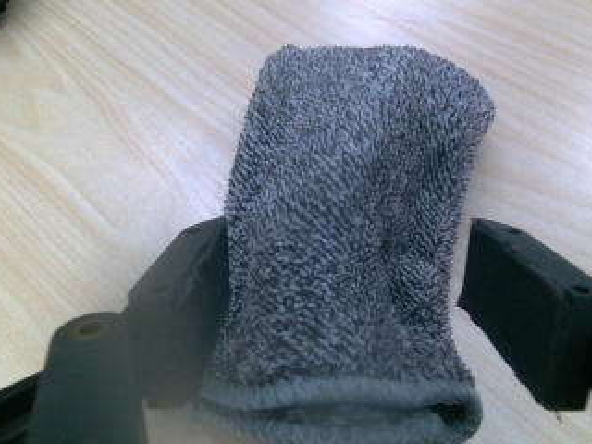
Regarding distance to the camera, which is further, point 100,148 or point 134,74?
point 134,74

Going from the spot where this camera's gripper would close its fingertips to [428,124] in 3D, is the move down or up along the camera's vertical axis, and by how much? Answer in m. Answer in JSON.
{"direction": "up", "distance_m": 0.039}

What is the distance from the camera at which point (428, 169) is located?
121 mm

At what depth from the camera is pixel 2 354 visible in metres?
0.139

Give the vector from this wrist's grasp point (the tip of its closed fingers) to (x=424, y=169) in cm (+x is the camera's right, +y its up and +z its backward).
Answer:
(2.6, 2.2, -0.9)

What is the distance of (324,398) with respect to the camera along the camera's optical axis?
0.076 meters

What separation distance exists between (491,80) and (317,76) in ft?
0.349

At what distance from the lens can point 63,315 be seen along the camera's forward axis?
0.145 m

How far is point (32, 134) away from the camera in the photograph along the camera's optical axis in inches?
7.32

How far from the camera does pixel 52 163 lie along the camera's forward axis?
17.7 cm

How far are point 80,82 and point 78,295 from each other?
112mm

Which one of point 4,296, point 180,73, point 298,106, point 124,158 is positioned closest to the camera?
point 298,106

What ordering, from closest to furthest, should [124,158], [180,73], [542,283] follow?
1. [542,283]
2. [124,158]
3. [180,73]

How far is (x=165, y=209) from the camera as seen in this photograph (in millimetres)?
164

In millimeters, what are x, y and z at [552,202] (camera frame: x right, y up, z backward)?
(104, 8, -158)

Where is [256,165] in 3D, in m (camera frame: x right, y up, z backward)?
(-0.011, 0.016, -0.116)

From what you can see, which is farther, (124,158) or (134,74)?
(134,74)

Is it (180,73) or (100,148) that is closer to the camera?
(100,148)

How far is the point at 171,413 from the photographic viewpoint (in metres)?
0.121

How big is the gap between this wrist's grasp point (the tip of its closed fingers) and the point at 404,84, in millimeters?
59

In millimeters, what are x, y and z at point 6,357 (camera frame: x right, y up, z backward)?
(-97, -46, -139)

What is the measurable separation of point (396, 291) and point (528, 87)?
0.495ft

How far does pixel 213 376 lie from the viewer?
86 millimetres

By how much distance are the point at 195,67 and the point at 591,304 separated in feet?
0.635

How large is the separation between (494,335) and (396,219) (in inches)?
1.38

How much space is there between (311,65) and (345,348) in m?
0.103

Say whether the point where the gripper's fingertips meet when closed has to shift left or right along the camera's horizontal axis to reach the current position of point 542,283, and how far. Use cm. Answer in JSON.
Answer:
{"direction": "right", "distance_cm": 3.0}
